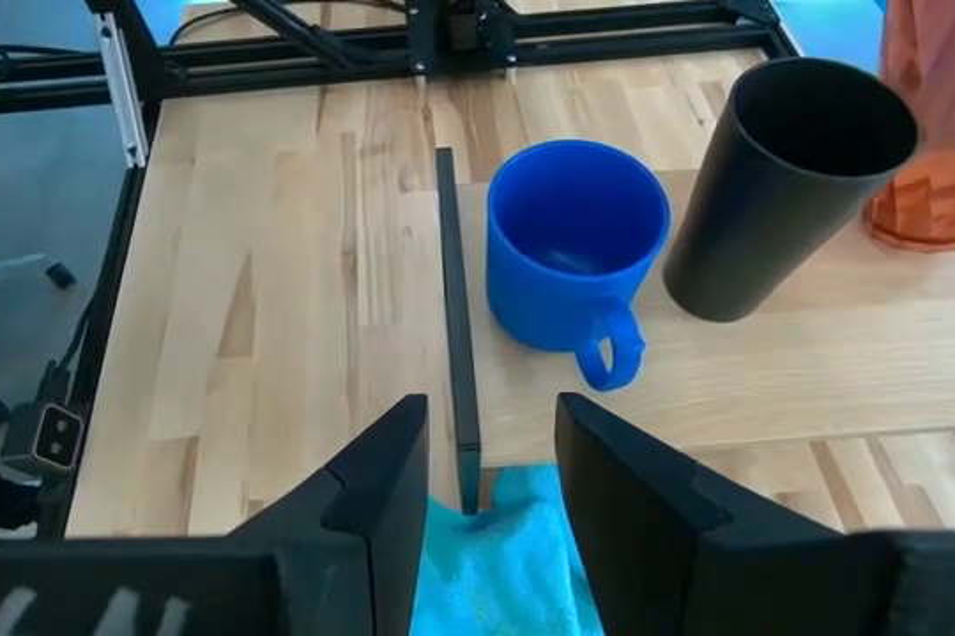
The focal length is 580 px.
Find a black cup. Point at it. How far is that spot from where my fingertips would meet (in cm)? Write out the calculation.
Where the fingertips would meet: at (500, 417), depth ≈ 10.9 cm
Black cup: at (816, 135), depth ≈ 27.7 cm
Forward = object depth − fingertip depth = 27.7 − 10.9 = 16.8 cm
Right of the fingertips ≈ 17.0 cm
Down from the fingertips ≈ -10.8 cm
Straight-line distance = √(forward² + right² + down²) = √(16.8² + 17.0² + (-10.8)²) = 26.2 cm
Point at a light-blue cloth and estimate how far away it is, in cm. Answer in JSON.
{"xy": [501, 576], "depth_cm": 37.8}
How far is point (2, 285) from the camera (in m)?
1.557
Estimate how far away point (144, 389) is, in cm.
49.5
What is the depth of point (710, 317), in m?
0.343
